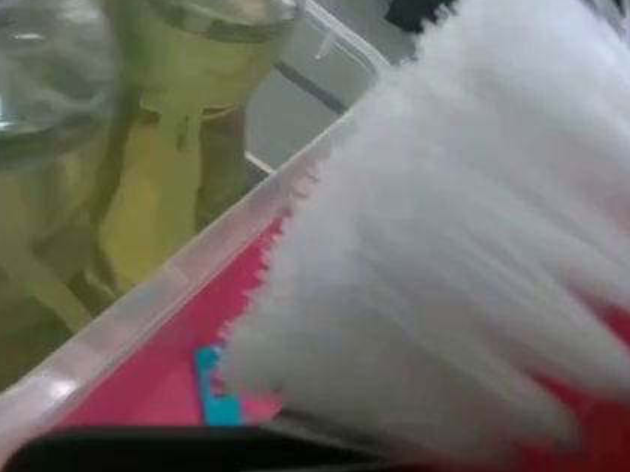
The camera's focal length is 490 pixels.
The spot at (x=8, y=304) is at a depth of 17 cm.
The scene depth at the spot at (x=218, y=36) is 17 cm.
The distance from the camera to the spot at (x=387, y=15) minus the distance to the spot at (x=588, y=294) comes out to 250 cm.
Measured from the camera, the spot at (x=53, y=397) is 14 cm away.
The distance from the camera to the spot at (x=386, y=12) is 258 cm.
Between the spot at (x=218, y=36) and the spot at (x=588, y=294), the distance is 15 cm.
